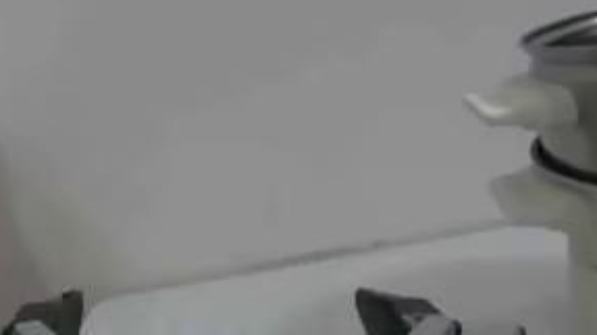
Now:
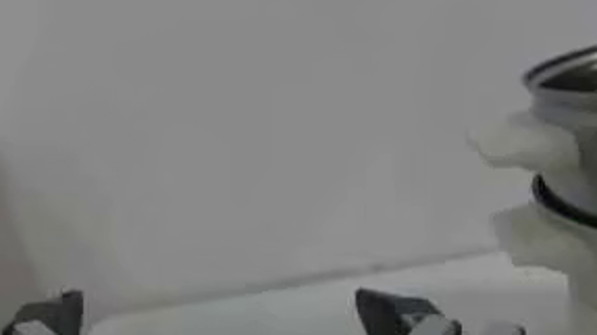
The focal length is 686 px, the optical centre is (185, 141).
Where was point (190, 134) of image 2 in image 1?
[187, 114]
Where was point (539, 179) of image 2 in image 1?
[538, 143]
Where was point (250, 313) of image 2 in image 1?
[249, 292]
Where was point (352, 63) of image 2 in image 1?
[349, 39]
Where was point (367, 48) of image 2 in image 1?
[363, 25]
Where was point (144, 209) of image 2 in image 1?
[142, 190]
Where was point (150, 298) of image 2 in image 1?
[149, 280]
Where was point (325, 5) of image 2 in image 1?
out of view
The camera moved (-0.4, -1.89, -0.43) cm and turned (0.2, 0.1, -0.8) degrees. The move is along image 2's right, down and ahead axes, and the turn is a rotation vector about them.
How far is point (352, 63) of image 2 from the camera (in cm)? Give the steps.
Same point in image 1: (349, 39)
Lens distortion: small
Without the rotation = (349, 39) rotated by (-0.2, -0.1, 0.8) degrees = (349, 44)
Parallax in y = 44 − 63 = -19 px
Pixels from centre = 44 − 141 = -97 px
Depth = (focal length × move down − pixels from centre × move ahead) ÷ parallax = (686 × (-1.89) − (-97) × (-0.43)) ÷ (-19) = (-1296.54 − 41.71) ÷ (-19) = -1338.25 ÷ (-19) = 70.4 cm
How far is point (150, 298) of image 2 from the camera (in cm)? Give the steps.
Same point in image 1: (149, 280)
Lens distortion: small
Without the rotation = (149, 280) rotated by (-0.2, -0.1, 0.8) degrees = (146, 282)
Parallax in y = 282 − 298 = -16 px
Pixels from centre = 282 − 141 = 141 px
Depth = (focal length × move down − pixels from centre × move ahead) ÷ parallax = (686 × (-1.89) − 141 × (-0.43)) ÷ (-16) = (-1296.54 − (-60.63)) ÷ (-16) = -1235.91 ÷ (-16) = 77.2 cm
